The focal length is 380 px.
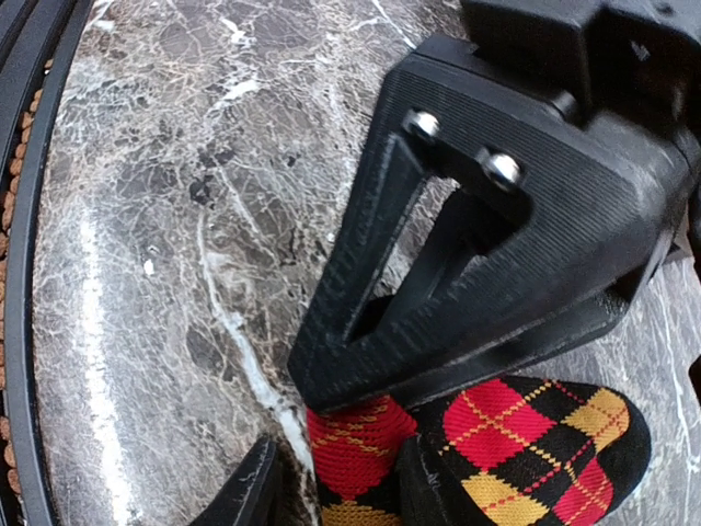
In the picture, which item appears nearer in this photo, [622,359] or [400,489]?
[400,489]

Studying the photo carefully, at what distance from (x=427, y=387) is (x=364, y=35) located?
0.202 meters

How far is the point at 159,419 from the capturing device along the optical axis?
0.093 metres

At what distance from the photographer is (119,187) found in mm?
115

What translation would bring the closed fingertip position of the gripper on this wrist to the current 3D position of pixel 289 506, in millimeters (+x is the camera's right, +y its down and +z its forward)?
(-15, 20, 0)

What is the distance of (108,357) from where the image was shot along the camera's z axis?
0.094 meters

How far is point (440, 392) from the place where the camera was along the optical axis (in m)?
0.091

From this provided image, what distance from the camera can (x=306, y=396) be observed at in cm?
8.2

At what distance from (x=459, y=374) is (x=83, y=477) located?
0.357 feet

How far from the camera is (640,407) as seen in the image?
0.519 ft

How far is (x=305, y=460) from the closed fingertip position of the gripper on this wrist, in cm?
1.5

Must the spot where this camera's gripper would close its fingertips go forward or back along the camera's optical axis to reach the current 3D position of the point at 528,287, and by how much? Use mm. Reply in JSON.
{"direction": "back", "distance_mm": 41}

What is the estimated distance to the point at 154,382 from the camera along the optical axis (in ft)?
0.315

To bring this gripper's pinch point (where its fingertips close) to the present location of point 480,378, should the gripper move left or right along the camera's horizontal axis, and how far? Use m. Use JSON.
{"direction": "right", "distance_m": 0.035}

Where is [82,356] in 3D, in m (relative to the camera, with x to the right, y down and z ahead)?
(-0.077, 0.028, 0.091)

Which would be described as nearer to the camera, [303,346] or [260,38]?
[303,346]

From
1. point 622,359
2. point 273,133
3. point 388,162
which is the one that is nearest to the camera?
point 388,162

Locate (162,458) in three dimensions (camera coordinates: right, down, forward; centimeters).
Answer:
(-5.0, 5.5, 8.8)

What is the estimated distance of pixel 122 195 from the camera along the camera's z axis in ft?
0.375

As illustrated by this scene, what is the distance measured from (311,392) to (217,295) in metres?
0.049

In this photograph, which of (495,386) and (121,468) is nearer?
(121,468)

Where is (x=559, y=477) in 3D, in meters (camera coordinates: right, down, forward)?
(0.082, 0.080, 0.109)

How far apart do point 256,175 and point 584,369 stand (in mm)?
174

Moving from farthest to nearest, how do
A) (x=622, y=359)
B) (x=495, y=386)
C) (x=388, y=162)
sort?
1. (x=622, y=359)
2. (x=495, y=386)
3. (x=388, y=162)

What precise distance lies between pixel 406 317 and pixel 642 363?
0.675 ft

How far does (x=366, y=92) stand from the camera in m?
0.176
